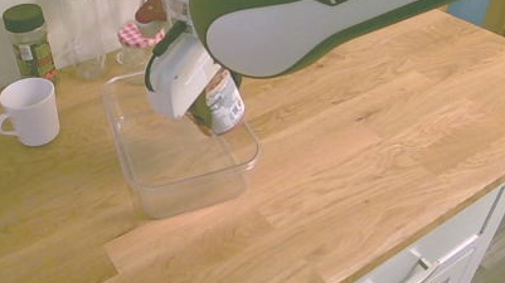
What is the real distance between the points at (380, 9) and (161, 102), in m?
0.266
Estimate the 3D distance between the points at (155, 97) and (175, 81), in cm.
3.8
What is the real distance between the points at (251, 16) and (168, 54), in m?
0.170
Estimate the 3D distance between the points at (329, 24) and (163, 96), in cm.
22.6
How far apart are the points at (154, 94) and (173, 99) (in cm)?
2.4
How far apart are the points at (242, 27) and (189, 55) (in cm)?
16.4
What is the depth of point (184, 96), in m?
0.523
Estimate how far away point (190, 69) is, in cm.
51.5
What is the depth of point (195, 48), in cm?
49.9
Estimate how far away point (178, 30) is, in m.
0.486
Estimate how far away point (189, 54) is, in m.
0.494
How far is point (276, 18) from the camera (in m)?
0.324
